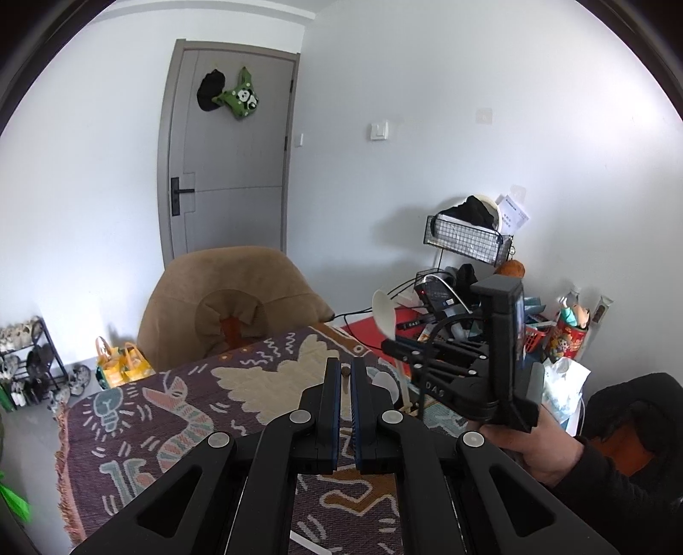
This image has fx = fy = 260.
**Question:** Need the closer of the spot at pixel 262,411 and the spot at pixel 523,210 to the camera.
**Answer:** spot at pixel 262,411

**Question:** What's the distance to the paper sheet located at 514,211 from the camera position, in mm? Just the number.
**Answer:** 666

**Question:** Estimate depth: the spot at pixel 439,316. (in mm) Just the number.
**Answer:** 589

